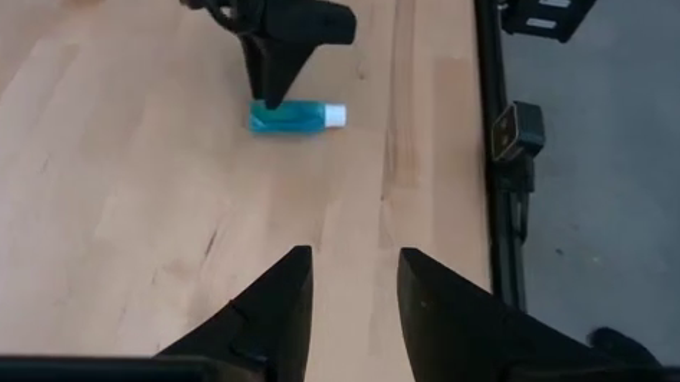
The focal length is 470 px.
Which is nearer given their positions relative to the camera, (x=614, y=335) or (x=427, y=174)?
(x=427, y=174)

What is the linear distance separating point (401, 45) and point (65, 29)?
37.1 centimetres

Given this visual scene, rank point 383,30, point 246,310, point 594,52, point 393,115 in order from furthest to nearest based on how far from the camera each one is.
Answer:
point 594,52, point 383,30, point 393,115, point 246,310

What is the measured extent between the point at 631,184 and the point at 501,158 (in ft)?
4.411

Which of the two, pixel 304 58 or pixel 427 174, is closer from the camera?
pixel 304 58

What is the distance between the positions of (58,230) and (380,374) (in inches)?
11.12

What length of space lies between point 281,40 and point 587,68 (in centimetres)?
175.5

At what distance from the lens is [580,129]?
5.326 ft

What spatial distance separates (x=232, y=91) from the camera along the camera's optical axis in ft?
1.530

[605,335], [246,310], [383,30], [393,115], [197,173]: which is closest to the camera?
[246,310]

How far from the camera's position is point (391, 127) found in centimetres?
46.7

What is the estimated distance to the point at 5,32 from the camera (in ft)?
1.543

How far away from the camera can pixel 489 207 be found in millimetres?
435

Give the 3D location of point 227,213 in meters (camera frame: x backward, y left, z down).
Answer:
(-0.397, 0.097, 0.019)

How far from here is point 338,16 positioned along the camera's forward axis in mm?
336

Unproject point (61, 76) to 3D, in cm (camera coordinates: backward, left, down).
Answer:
(-44.9, 28.2, -11.6)

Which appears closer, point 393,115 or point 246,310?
point 246,310

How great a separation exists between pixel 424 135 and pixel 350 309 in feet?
0.633

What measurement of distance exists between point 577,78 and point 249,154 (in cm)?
167.5

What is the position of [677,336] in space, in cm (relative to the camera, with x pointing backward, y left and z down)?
(-128.5, -89.2, 38.7)

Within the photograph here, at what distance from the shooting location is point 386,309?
1.222ft

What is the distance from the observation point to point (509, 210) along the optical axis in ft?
1.407

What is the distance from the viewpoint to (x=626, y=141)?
5.321 feet
